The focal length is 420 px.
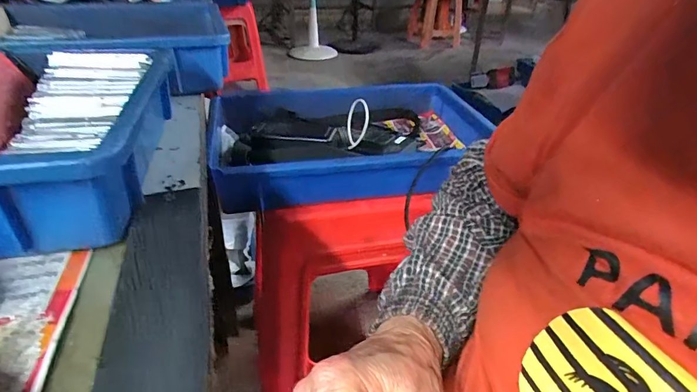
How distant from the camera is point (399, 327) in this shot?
0.242 meters

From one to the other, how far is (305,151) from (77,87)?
12.25 inches

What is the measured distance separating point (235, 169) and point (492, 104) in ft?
6.379

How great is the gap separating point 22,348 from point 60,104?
0.830ft

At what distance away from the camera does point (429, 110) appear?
2.675 feet

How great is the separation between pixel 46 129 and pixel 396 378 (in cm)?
36.0

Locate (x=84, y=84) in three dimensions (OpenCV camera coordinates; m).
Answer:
(-0.255, -0.108, 0.404)

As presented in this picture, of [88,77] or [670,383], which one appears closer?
[670,383]

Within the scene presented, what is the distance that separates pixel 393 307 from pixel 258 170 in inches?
12.46

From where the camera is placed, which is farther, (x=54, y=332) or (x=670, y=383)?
(x=54, y=332)

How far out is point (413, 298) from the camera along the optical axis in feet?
0.864

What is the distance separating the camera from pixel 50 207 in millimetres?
257

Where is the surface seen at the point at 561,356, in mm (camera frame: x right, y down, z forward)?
(89, 67, 175)

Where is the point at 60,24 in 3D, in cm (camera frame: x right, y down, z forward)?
(-51.6, -30.8, 74.9)

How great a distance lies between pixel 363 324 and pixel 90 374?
0.961 meters

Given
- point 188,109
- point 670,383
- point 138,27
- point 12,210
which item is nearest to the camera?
point 670,383

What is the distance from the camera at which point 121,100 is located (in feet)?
1.300

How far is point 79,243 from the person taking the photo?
28.1 centimetres

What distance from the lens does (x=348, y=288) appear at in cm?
111.5

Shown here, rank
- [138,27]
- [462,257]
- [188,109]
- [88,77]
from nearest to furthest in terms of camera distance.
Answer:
[462,257], [88,77], [188,109], [138,27]

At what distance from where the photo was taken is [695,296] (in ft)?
0.489

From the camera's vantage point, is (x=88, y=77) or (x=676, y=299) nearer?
(x=676, y=299)

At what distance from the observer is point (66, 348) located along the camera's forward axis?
0.219m
